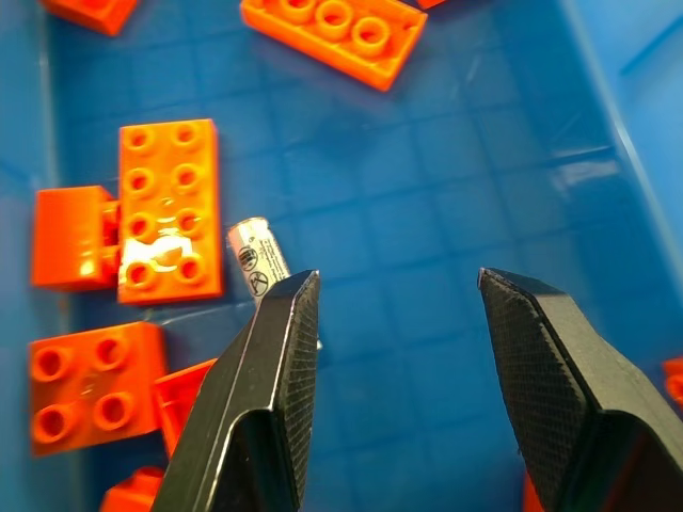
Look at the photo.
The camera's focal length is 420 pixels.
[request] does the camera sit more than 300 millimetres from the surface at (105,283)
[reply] No.
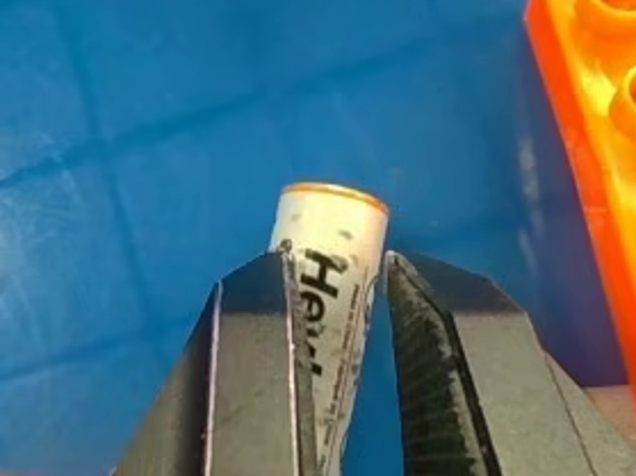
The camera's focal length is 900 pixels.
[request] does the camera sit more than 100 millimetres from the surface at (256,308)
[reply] No.
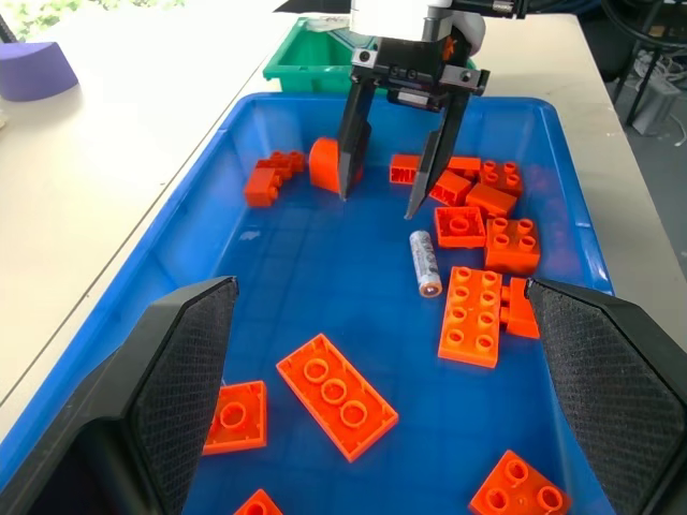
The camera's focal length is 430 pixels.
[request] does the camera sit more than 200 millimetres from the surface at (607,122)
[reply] Yes.
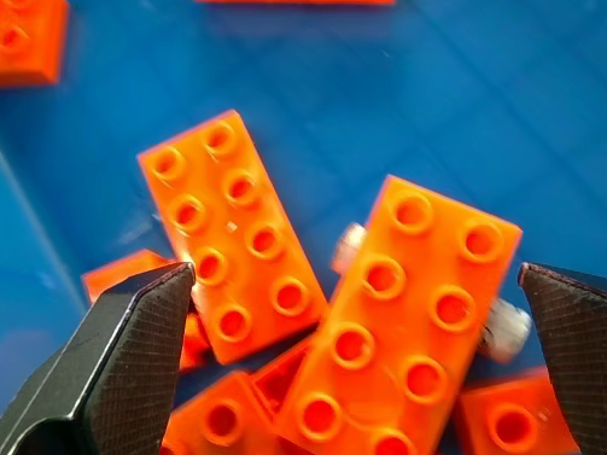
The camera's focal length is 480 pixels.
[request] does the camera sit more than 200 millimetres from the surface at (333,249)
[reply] No.
